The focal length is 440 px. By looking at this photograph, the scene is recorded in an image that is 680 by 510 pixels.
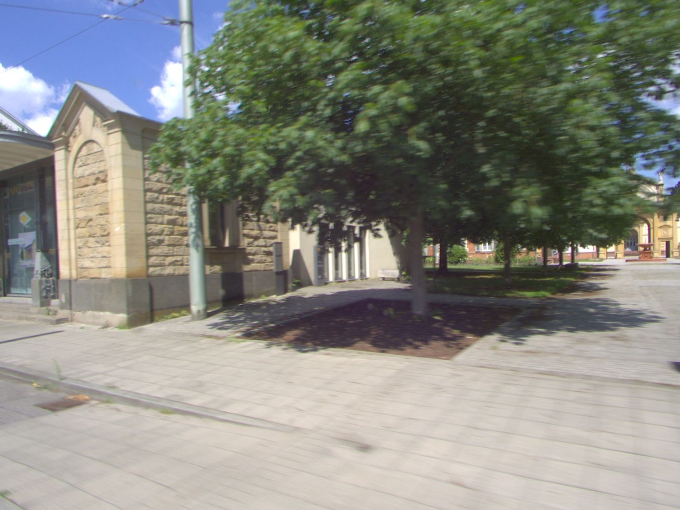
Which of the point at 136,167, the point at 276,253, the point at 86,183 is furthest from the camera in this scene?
the point at 276,253

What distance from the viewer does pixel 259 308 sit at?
37.8 feet

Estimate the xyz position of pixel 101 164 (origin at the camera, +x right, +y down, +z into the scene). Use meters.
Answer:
(-5.47, -1.99, 10.29)

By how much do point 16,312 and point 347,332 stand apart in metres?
10.2

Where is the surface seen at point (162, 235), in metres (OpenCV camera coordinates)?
(-4.17, -0.43, 10.45)

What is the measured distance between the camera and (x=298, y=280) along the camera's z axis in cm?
1624

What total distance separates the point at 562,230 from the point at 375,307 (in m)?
5.41

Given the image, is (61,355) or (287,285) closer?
(61,355)

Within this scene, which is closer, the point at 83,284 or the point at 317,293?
the point at 83,284

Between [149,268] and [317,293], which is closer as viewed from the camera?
[149,268]

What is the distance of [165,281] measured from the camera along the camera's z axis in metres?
10.4

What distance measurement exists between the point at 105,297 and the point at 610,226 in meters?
10.2

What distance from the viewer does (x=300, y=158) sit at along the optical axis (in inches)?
224

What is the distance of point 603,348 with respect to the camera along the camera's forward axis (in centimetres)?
597

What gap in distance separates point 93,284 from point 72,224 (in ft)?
5.61

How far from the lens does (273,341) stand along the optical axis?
773 cm

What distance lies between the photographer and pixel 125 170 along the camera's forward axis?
9.71 m

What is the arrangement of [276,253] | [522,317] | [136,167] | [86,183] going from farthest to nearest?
[276,253], [86,183], [136,167], [522,317]

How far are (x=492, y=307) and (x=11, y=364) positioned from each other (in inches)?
379

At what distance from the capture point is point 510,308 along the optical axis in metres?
10.4

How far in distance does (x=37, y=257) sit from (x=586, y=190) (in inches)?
556

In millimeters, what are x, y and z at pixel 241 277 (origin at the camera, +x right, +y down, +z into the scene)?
(-2769, 623, 12471)

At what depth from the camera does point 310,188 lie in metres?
5.91
